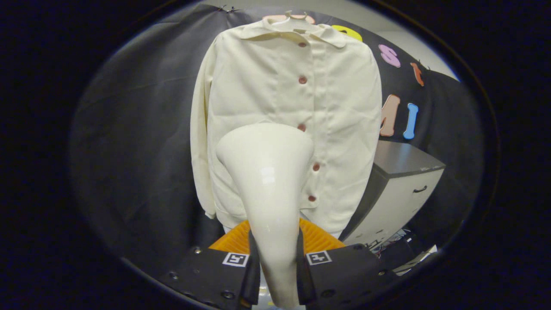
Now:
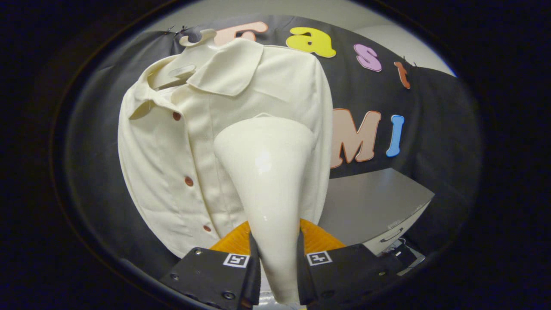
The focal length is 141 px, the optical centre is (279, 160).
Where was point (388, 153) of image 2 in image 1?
[405, 135]
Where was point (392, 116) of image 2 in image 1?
[409, 104]
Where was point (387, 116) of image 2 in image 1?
[405, 102]
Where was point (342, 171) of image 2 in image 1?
hidden
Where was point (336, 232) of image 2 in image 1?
[385, 163]
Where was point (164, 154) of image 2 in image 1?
[284, 61]
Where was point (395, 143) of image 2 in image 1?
[410, 127]
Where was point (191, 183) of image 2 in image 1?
[305, 83]
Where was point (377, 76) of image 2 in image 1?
[397, 70]
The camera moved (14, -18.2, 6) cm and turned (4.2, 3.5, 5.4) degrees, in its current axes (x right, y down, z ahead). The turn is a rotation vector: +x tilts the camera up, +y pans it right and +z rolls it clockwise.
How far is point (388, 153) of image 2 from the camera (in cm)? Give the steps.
Same point in image 1: (405, 135)
Lens distortion: too large to triangulate
Depth by eye ≈ 68.1 cm
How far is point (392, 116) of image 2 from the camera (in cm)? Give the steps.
Same point in image 1: (409, 104)
Lens distortion: too large to triangulate
Depth by eye ≈ 58.1 cm
